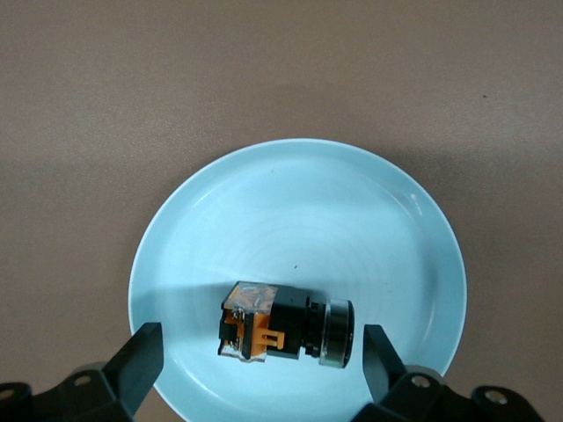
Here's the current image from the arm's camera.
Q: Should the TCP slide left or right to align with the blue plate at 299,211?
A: Right
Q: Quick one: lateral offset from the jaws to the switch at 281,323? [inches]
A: Right: 0.4 in
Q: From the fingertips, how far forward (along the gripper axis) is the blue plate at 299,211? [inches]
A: 1.4 in
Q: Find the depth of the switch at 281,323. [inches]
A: 6.6 in
